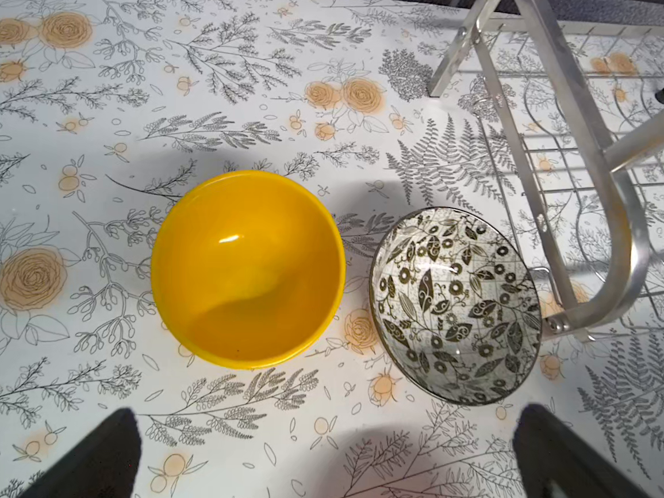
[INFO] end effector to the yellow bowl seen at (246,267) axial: 0.159 m.
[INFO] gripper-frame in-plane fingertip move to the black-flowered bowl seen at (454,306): Right 0.099 m, then down 0.110 m.
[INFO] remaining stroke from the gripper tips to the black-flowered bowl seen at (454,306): 0.167 m.
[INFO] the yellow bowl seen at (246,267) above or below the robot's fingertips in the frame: Above.
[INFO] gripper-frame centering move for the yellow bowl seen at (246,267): Left 0.053 m, then down 0.070 m.
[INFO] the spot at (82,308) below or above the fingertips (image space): Above.
